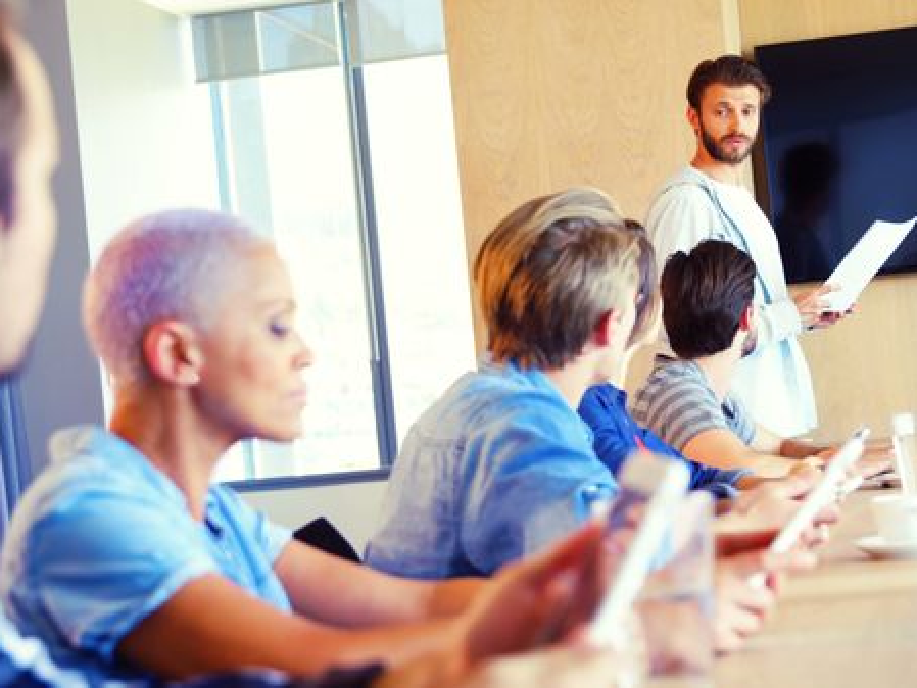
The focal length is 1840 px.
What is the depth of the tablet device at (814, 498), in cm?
178.2
